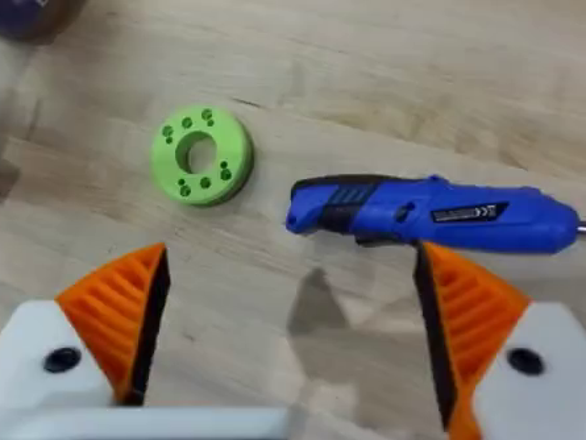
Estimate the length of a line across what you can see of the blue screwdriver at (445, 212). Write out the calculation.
Physical size ≈ 19.8 cm
Endpoints: (291, 205), (580, 219)
Apparent size = sqrt((580 - 291)^2 + (219 - 205)^2) = 289 px
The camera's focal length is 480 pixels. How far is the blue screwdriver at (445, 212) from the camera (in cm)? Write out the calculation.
Distance = focal length * physical size / apparent size = 480 * 19.8 / 289 = 32.9 cm
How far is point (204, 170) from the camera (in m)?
0.428
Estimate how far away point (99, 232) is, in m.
0.447
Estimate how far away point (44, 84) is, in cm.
48.4
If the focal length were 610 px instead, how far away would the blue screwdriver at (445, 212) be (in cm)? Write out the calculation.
Distance = focal length * physical size / apparent size = 610 * 19.8 / 289 = 41.8 cm
